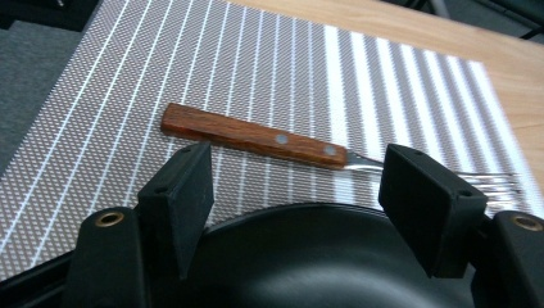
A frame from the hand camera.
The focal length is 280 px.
1. Quick one: depth of the surface at (x=108, y=196)? Reply in plain English.
The camera is 12.5 cm from the surface at (x=108, y=196).
2. What's the camera's distance to the surface at (x=371, y=25)? Reply in plain English.
Estimated at 23.5 cm.
3. Tell me how far into the scene the surface at (x=212, y=66) sits, measured from the camera. Reply in plain English.
It's roughly 17.5 cm from the lens.
4. Is it the surface at (x=449, y=221) or the surface at (x=230, y=81) that's closer to the camera? Reply in plain English.
Should be the surface at (x=449, y=221).
5. Depth reading at the fork @ (x=268, y=139)? Reply in plain English.
About 15.1 cm from the camera.
6. Depth estimate for the surface at (x=238, y=69), please. Reply in plain English.
That's 17.8 cm.
